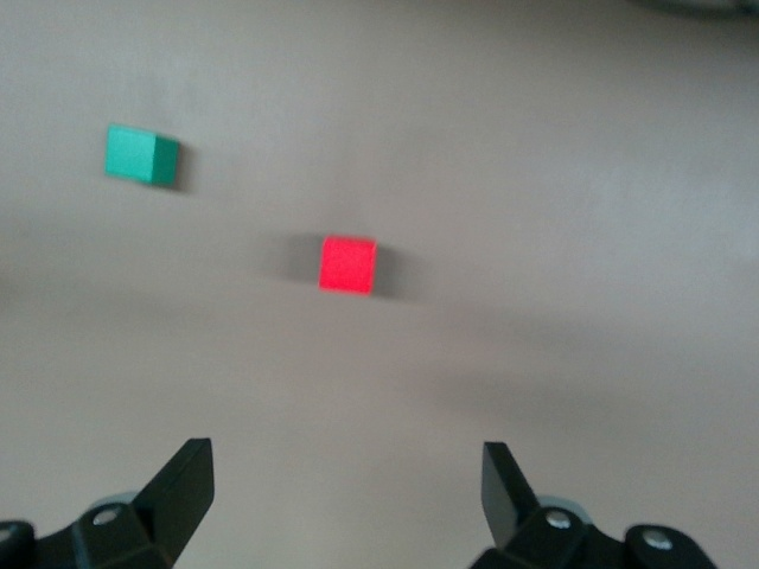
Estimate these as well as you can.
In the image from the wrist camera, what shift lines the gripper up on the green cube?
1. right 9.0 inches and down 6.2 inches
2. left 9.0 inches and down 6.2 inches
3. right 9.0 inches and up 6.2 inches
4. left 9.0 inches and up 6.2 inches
4. left 9.0 inches and up 6.2 inches

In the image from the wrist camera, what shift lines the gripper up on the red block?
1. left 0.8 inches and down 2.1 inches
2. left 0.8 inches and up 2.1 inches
2. left 0.8 inches and up 2.1 inches

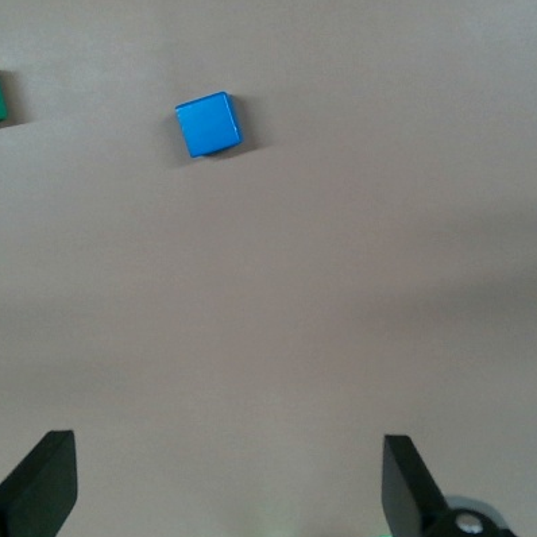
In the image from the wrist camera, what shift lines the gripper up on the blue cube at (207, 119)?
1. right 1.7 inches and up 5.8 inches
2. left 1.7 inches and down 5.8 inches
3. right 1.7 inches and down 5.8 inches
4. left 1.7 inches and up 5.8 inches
4. left 1.7 inches and up 5.8 inches

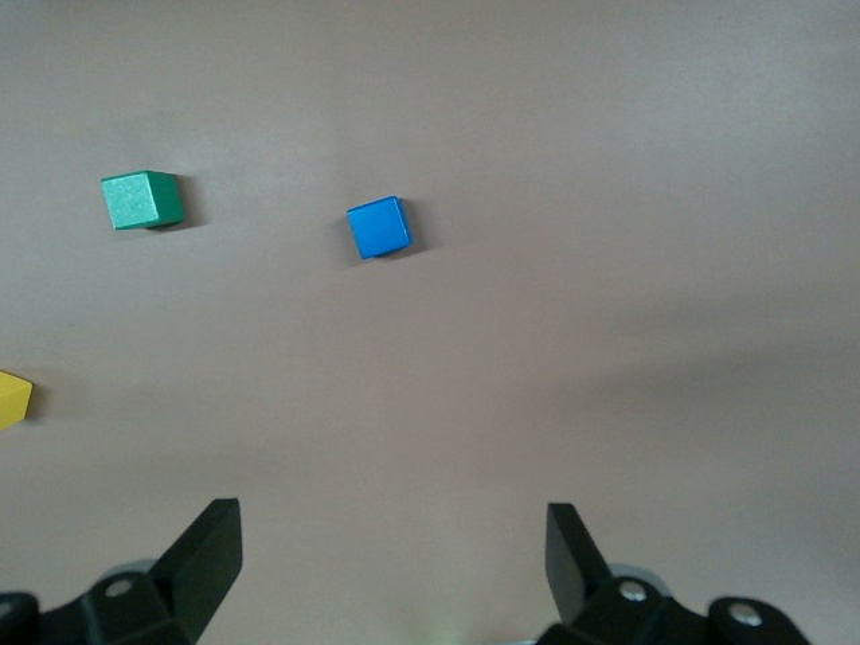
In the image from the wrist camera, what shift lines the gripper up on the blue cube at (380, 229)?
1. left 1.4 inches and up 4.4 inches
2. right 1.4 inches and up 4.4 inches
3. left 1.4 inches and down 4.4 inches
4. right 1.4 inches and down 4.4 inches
1. left 1.4 inches and up 4.4 inches

